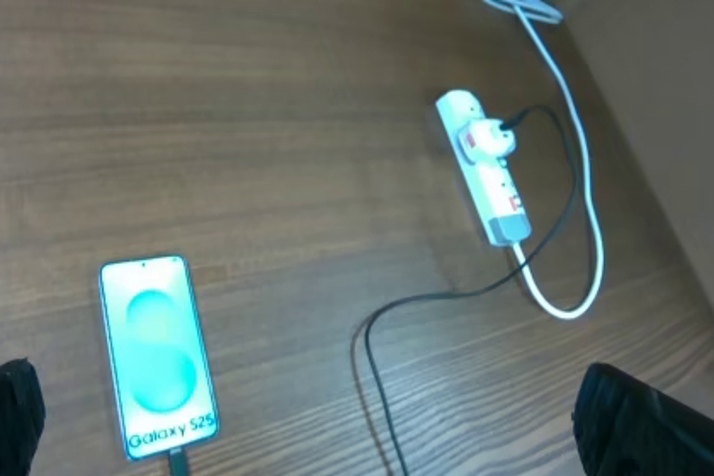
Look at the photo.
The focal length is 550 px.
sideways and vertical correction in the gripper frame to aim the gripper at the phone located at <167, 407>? left: 11.2 cm; down: 25.0 cm
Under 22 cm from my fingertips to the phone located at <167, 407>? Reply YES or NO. NO
